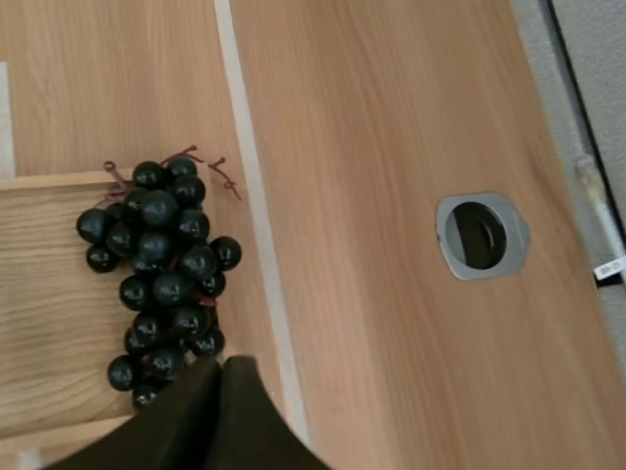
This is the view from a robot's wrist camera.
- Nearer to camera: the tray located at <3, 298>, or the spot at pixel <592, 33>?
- the tray located at <3, 298>
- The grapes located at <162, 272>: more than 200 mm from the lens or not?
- yes
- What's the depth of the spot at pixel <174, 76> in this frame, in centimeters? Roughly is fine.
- ~38 cm
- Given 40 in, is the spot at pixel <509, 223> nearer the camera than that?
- yes
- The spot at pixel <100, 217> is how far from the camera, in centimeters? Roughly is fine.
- ~30 cm
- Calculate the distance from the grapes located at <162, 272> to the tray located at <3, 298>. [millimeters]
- ~106 mm
